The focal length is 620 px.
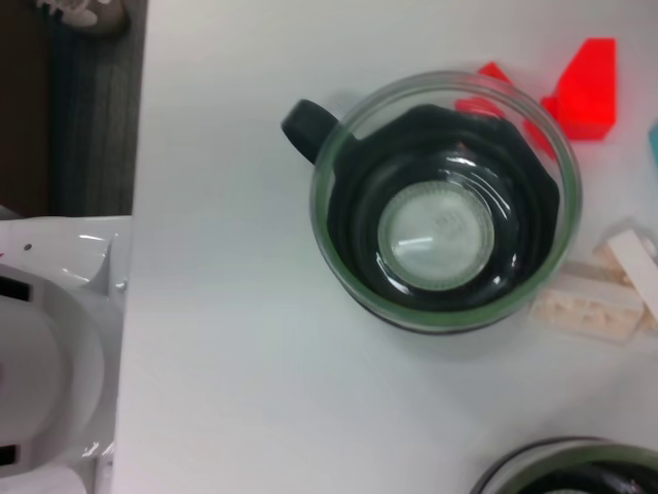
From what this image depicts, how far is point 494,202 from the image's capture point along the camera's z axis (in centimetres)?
20.5

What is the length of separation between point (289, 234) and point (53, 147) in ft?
2.861

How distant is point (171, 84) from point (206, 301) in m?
0.088

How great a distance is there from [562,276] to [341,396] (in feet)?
0.280

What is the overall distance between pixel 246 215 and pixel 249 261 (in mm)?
18

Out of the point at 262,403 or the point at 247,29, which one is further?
the point at 247,29

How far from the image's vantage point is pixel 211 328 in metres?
0.221

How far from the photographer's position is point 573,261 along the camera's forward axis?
21.3 centimetres

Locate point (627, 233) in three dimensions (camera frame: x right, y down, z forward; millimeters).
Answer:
(98, -5, 211)

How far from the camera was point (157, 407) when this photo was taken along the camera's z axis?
0.707 ft

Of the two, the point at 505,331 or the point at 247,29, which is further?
the point at 247,29

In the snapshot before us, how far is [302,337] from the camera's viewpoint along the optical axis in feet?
0.712

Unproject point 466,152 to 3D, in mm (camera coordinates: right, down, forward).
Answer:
(43, -31, 205)

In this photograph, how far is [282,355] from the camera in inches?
8.51

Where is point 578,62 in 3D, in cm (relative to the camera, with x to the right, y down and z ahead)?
(8.3, -6.3, 21.4)

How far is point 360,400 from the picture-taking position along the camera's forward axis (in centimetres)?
21.0

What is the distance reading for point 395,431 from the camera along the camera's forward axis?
8.12 inches

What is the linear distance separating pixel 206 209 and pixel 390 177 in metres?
0.071

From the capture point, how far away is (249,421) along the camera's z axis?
211 mm

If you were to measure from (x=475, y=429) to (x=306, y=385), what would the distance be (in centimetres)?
5.7
